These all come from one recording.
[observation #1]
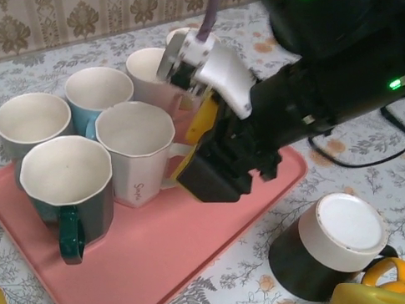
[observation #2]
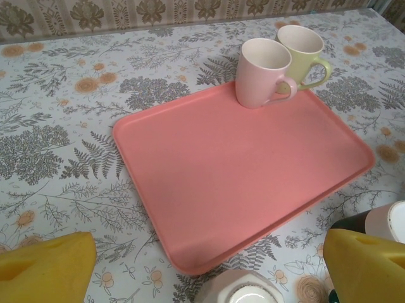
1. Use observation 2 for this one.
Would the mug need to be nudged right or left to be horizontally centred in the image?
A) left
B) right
A)
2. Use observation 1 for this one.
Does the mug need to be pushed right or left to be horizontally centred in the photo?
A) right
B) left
A)
